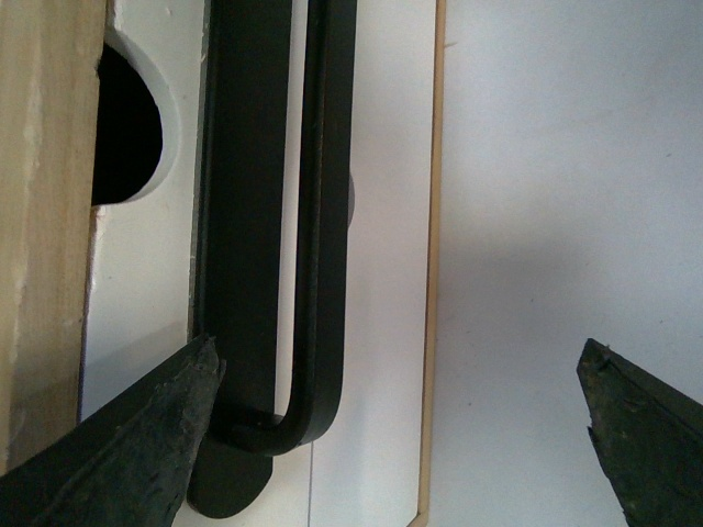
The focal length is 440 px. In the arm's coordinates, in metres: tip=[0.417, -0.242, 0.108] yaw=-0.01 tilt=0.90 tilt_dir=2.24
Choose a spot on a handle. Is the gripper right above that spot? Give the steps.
Handle: pixel (324, 220)
Spot straight below the gripper: (551, 346)
Error right in the image ≈ -0.009 m
Error up in the image ≈ 0.032 m
Image right, in the arm's axes = (cos(yaw), sin(yaw)) = (cos(-0.01), sin(-0.01)) = (1.000, -0.010)
Image up, in the arm's axes = (-sin(yaw), cos(yaw)) = (0.010, 1.000)
Move = error right × image right + error up × image up = -0.009 × (1.000, -0.010) + 0.032 × (0.010, 1.000) = (-0.009, 0.032) m
New position = tip + move = (0.417, -0.242) + (-0.009, 0.032) = (0.408, -0.210) m
Distance to move = √((-0.009)² + 0.032²) = 0.033 m
Lined up (within 0.02 m)? 0.033 ≥ 0.02, so no
